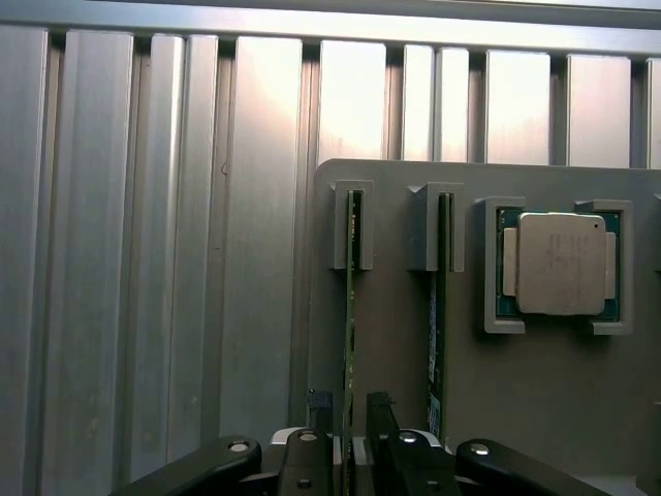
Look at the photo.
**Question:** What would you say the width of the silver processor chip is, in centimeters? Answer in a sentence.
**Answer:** A grasp on the silver processor chip requires a jaw opening of about 3.8 centimetres.

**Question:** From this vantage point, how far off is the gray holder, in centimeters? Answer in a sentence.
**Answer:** The gray holder sits 18.0 centimetres from the camera.

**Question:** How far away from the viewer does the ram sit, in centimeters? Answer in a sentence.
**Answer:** Relative to the camera, the ram sits at a depth of 15.6 centimetres.

